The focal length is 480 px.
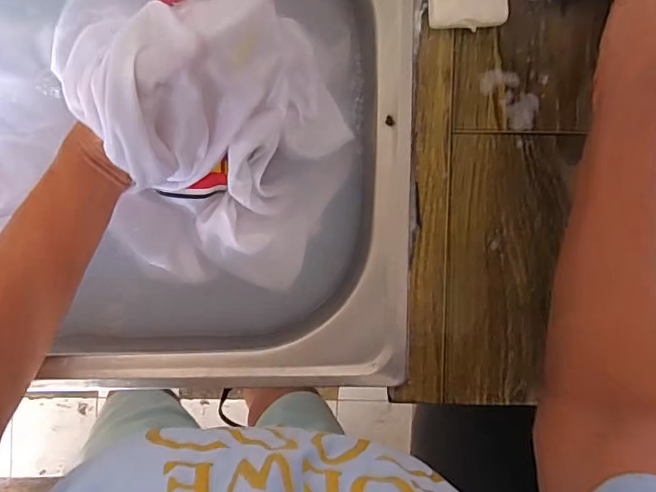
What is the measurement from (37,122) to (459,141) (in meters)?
0.343

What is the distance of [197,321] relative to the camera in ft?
1.353

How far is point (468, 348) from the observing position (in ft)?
1.350

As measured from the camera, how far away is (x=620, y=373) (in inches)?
13.25

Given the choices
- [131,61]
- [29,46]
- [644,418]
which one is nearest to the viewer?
[131,61]

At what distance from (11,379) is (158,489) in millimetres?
156

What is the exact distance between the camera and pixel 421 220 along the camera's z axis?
0.393 metres

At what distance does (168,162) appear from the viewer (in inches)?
12.75

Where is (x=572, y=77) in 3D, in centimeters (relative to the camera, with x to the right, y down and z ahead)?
(19.1, -13.4, 40.1)

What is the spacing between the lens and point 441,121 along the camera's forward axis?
39.1 cm

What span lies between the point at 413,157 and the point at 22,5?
0.337 metres

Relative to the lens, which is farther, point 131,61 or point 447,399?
point 447,399

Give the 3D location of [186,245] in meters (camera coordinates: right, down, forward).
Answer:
(-0.122, -0.001, 0.401)

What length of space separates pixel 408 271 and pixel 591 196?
136 mm

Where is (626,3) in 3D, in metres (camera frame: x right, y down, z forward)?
(0.180, -0.149, 0.310)

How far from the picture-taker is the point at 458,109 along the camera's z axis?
0.392 metres

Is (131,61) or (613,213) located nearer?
(131,61)

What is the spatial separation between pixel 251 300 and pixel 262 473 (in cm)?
19.9

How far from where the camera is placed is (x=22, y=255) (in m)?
0.300

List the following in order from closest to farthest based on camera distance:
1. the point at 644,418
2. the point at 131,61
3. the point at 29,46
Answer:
the point at 131,61 < the point at 644,418 < the point at 29,46

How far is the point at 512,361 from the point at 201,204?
289 millimetres

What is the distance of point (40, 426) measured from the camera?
3.549 ft

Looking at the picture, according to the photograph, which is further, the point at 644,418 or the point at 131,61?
the point at 644,418
